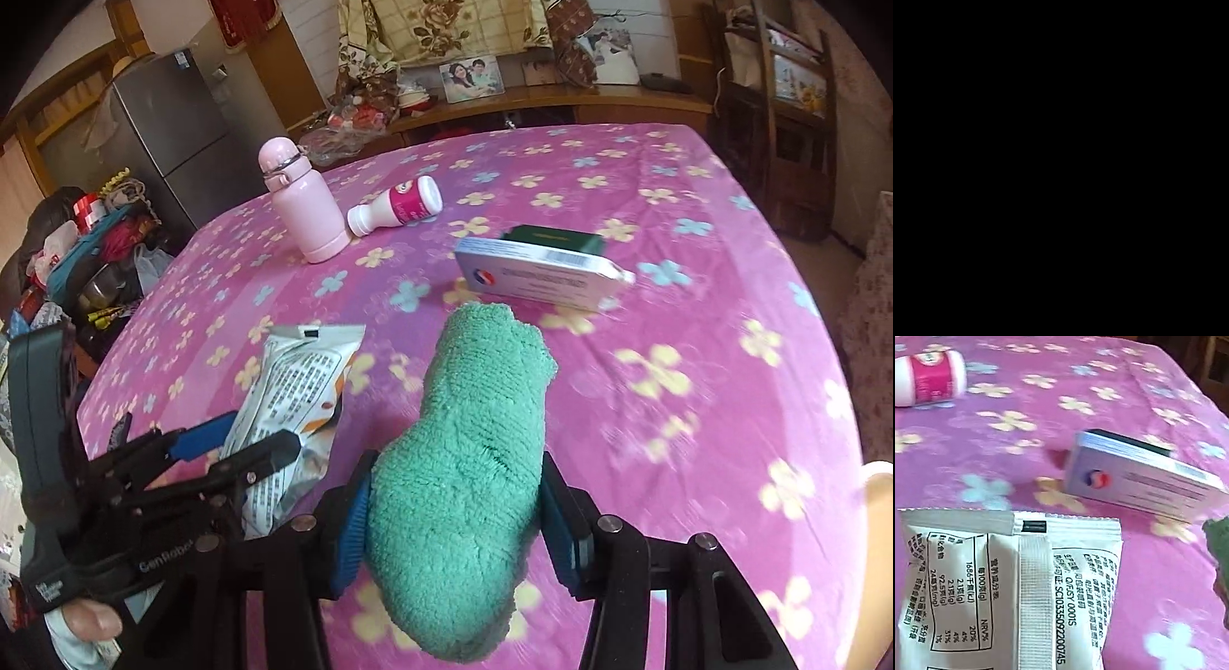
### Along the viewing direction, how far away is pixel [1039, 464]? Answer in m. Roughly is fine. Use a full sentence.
From the viewpoint of this photo, pixel [1039, 464] is 0.30 meters away.

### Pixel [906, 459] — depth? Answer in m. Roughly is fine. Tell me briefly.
By my estimate, pixel [906, 459] is 0.27 meters from the camera.

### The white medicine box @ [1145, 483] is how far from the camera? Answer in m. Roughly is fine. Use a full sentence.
In this image, the depth of the white medicine box @ [1145, 483] is roughly 0.27 meters.

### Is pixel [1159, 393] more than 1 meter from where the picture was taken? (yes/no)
No

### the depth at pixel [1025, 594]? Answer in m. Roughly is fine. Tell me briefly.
Pixel [1025, 594] sits 0.11 meters from the camera.

